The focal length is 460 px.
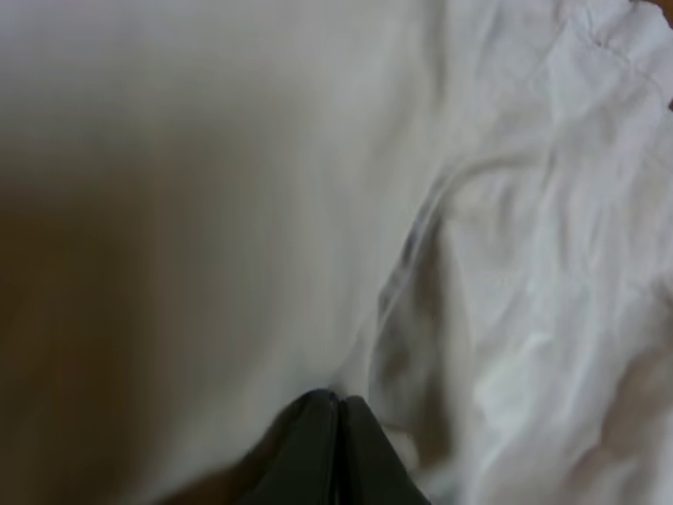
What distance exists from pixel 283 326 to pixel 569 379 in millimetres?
116

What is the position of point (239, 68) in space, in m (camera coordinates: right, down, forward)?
(-0.023, -0.044, 0.109)

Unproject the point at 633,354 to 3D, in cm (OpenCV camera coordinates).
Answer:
(12.4, 4.3, 18.7)

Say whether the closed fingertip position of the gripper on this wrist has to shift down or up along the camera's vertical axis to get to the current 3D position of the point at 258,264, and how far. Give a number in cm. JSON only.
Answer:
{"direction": "up", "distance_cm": 3.1}

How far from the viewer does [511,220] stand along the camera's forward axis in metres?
0.152

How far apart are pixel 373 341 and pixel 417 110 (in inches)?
2.75

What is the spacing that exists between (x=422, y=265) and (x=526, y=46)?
0.094 meters

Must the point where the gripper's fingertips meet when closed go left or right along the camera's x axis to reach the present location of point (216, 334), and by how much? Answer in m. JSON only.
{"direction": "left", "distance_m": 0.027}

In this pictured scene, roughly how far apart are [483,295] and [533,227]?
1.42 inches

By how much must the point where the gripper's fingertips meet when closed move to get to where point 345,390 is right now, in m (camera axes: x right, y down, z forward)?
(0.002, 0.001, 0.020)

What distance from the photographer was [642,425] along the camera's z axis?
0.568 feet

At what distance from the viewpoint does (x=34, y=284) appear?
86 mm

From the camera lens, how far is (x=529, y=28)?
0.162 meters

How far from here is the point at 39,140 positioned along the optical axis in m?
0.088

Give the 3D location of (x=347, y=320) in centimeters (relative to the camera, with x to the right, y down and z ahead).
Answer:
(0.3, 1.8, 11.9)

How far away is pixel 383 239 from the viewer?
0.417 feet

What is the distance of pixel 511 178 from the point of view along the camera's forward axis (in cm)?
15.4

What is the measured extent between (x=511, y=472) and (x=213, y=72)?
14.7 centimetres

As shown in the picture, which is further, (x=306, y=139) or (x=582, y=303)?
(x=582, y=303)

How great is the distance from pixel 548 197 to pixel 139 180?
0.136m

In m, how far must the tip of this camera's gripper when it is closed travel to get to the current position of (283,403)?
0.017

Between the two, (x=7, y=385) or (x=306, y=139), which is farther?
(x=306, y=139)

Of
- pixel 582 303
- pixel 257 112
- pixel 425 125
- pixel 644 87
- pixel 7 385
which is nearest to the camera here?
pixel 7 385

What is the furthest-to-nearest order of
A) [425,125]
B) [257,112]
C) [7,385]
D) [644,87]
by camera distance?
1. [644,87]
2. [425,125]
3. [257,112]
4. [7,385]

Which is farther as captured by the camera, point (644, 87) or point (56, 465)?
point (644, 87)

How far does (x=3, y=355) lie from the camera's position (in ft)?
0.272

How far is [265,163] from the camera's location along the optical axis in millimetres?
111
